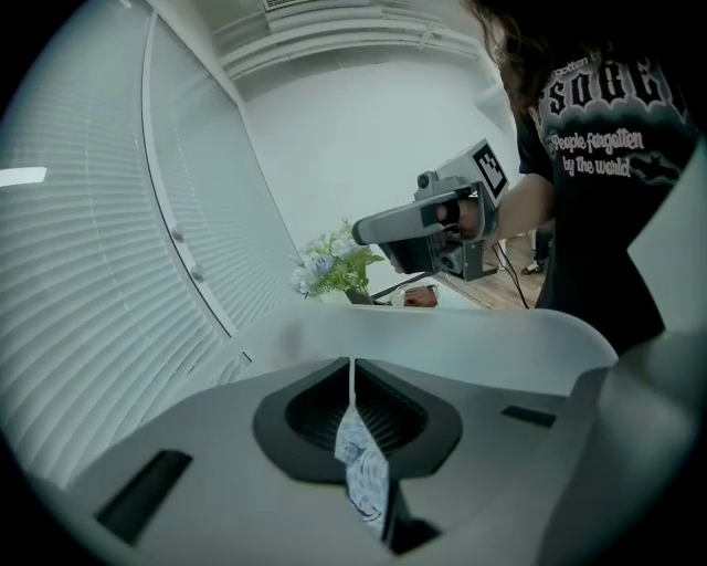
Out of the surface at (x=383, y=272) and the surface at (x=346, y=196), closest to the camera is the surface at (x=346, y=196).
The surface at (x=257, y=138) appears at a camera distance of 0.952 meters.
From the lens, the surface at (x=487, y=227) is about 0.151 meters away.
The distance separating the surface at (x=346, y=196) and the surface at (x=383, y=272) is roughly 0.765 meters.
In this image, the depth of the surface at (x=286, y=217) is roughly 1.189 meters.
